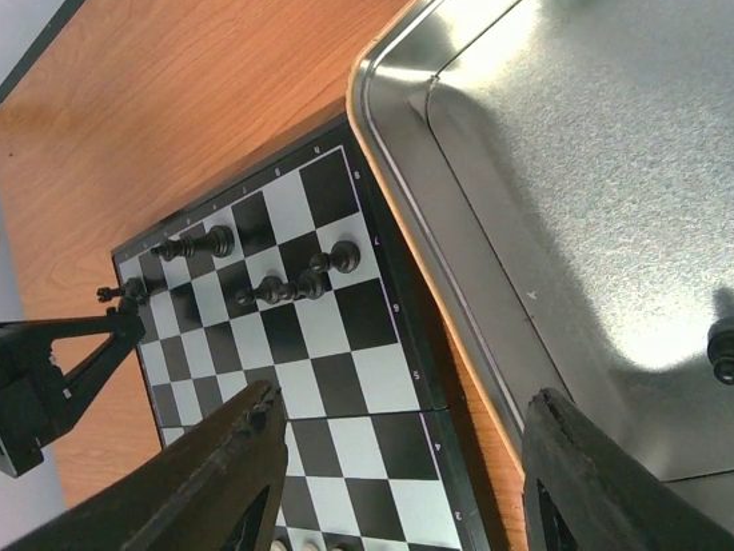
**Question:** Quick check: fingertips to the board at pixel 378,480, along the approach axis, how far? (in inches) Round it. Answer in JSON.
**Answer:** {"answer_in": 4}

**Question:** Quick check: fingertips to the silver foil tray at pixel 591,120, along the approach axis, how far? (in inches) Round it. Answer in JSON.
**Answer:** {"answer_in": 5}

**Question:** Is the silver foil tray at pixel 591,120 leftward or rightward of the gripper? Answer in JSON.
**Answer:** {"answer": "right"}

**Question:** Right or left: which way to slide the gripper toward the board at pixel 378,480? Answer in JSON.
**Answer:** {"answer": "left"}

